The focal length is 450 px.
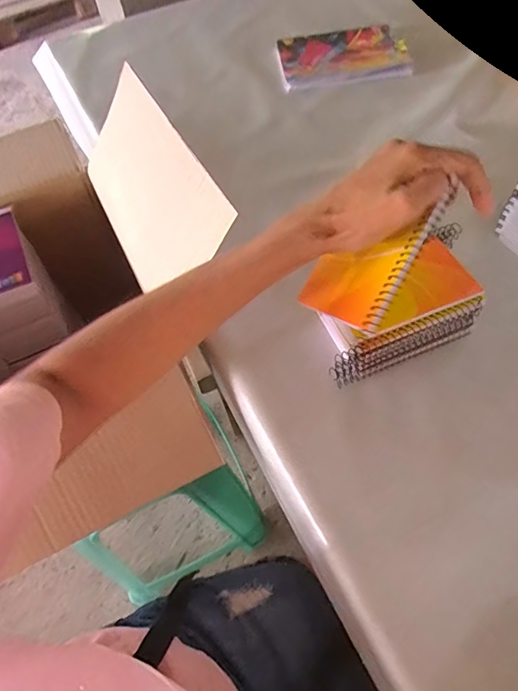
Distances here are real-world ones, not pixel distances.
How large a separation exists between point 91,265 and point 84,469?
0.345m

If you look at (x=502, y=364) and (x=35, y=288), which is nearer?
(x=502, y=364)

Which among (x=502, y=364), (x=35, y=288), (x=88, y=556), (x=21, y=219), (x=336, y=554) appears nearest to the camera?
(x=336, y=554)

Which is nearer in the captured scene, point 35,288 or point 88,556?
point 35,288

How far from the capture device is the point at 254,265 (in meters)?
0.322

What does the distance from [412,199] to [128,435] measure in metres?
0.312

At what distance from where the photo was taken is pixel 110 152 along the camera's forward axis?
53.0 cm

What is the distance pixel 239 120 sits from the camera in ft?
2.102

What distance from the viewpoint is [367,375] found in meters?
0.437

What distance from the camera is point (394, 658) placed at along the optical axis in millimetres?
330

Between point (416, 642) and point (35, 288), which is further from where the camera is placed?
point (35, 288)

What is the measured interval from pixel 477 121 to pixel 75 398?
62.2 centimetres

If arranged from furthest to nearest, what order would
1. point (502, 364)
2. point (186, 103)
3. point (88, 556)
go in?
point (88, 556) → point (186, 103) → point (502, 364)

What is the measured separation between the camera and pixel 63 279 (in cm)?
66.6

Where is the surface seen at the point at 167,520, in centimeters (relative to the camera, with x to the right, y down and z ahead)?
(-22.9, 43.9, 114.4)

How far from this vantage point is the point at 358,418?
1.373 feet

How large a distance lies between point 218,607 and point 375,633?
217 millimetres

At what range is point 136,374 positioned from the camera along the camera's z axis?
1.125ft

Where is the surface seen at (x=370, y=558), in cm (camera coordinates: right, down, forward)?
(8.9, 16.8, 36.1)

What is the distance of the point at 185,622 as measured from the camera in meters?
0.476

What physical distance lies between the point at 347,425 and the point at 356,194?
20.5cm

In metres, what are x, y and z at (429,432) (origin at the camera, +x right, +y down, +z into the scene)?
(0.152, 0.077, 0.405)

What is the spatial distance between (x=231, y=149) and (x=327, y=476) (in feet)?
1.471
